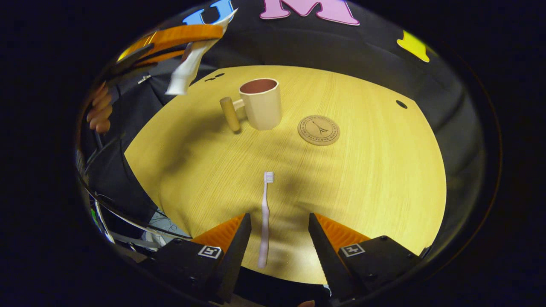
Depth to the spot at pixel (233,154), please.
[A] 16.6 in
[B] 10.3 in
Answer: B
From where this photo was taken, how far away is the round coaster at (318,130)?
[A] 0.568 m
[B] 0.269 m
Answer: B
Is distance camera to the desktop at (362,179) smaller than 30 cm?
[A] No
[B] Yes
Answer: B
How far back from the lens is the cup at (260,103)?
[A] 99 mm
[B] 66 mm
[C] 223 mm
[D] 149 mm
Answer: C
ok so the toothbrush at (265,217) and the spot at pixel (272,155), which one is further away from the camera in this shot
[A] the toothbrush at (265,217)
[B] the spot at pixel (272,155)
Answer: B
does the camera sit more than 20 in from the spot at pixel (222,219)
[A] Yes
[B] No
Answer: B
